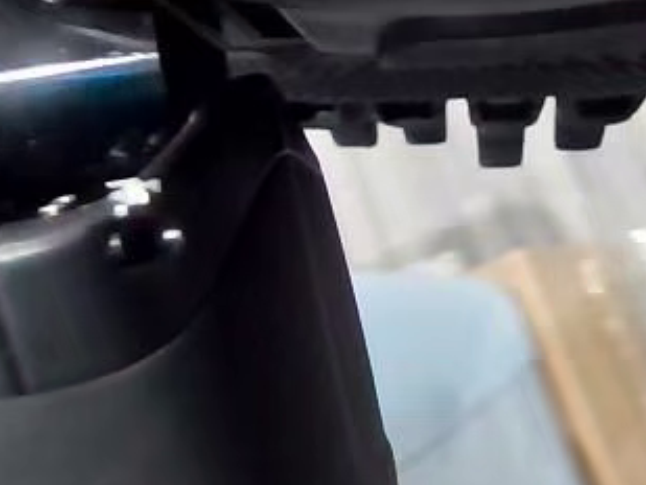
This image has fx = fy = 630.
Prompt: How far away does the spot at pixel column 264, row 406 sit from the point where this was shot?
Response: 2.5 in.

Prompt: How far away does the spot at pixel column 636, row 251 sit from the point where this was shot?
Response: 24.8 in.

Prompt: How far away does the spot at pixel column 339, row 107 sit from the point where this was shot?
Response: 3.7 in.

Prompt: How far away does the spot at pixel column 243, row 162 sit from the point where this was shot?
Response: 2.5 in.

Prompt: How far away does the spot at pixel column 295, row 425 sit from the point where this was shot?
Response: 2.7 in.

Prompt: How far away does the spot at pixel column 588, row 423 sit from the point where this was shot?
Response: 20.4 in.

